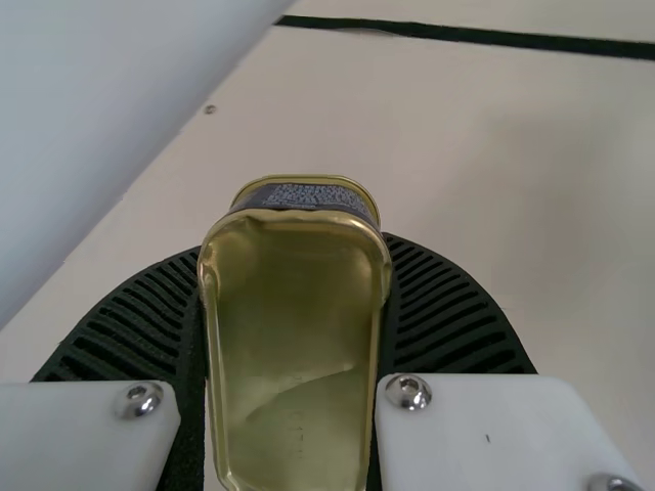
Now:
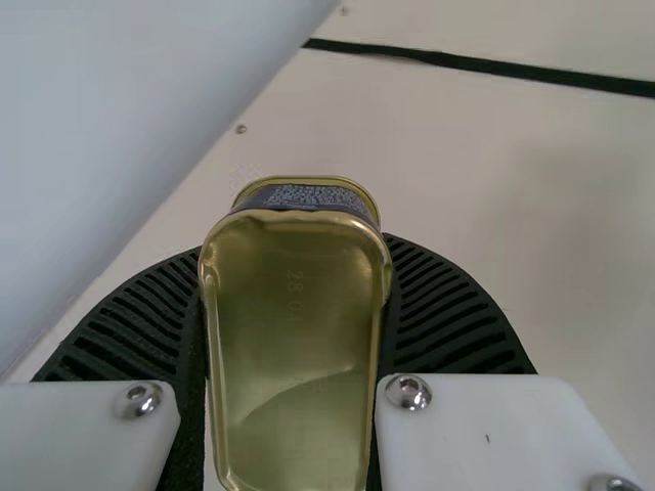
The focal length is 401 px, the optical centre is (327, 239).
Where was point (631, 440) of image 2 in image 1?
[610, 415]
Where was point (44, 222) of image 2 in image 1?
[2, 209]
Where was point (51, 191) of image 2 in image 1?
[8, 176]
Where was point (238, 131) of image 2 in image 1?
[207, 111]
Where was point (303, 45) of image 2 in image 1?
[276, 23]
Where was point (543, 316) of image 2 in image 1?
[519, 288]
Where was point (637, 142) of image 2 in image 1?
[618, 105]
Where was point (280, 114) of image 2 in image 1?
[251, 92]
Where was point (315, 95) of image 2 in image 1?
[287, 72]
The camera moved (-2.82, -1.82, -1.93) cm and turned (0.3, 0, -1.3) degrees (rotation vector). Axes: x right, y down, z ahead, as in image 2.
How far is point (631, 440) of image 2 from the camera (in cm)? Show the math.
Match in image 1: (610, 415)
Lens distortion: small
With the camera's turn undone = (610, 415) rotated by (-0.3, 0, 1.3) degrees = (607, 424)
Disparity in x = 607 − 631 = -24 px
Pixels from centre = 607 − 327 = 280 px
Depth = (focal length × move right − pixels from centre × move ahead) / disparity = (401 × (-2.82) − 280 × (-1.93)) / (-24) = (-1130.82 − (-540.4)) / (-24) = -590.42 / (-24) = 24.6 cm
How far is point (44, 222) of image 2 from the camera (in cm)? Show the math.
Match in image 1: (2, 209)
Lens distortion: small
With the camera's turn undone = (2, 209) rotated by (-0.3, 0, 1.3) degrees = (3, 204)
Disparity in x = 3 − 44 = -41 px
Pixels from centre = 3 − 327 = -324 px
Depth = (focal length × move right − pixels from centre × move ahead) / disparity = (401 × (-2.82) − (-324) × (-1.93)) / (-41) = (-1130.82 − 625.32) / (-41) = -1756.14 / (-41) = 42.8 cm
